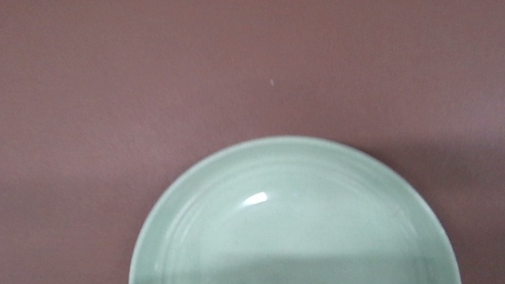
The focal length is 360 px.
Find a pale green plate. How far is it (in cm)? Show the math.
Pixel: (293, 228)
Endpoints: (130, 271), (457, 271)
Span in the image = 457 - 130 = 327 px
Real span ≈ 19.5 cm
Distance = focal length · real span / span in the image = 360 · 19.5 / 327 = 21.5 cm
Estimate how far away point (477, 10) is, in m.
0.218
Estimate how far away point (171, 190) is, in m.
0.220
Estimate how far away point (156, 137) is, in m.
0.247
